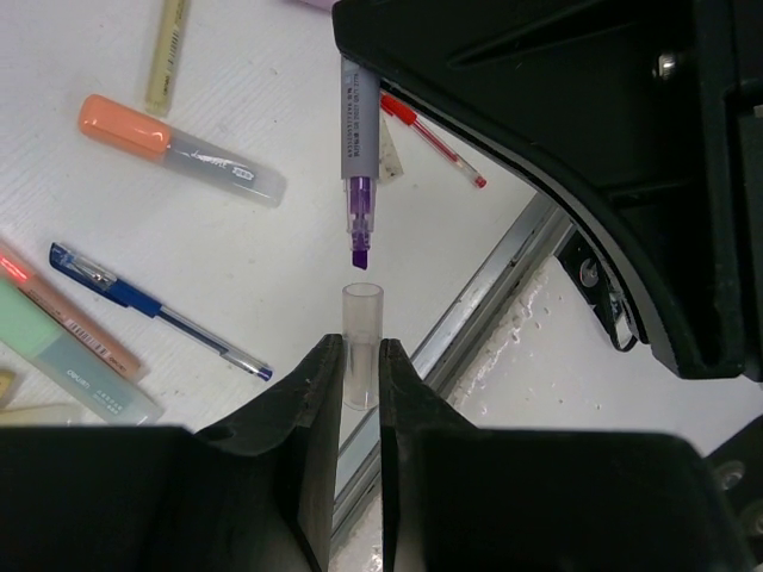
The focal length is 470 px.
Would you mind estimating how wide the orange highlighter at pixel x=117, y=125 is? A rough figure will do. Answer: About 2 cm.
